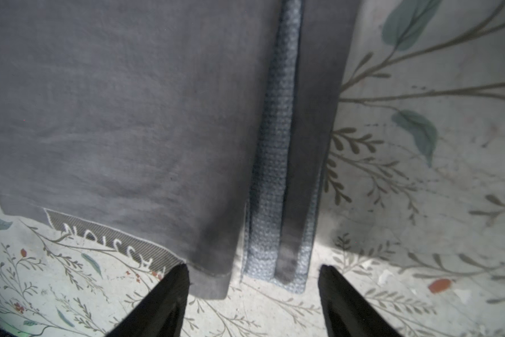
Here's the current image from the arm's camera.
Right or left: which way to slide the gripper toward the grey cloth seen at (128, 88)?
I'd say left.
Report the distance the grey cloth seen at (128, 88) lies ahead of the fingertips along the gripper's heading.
About 1.5 in, forward only.
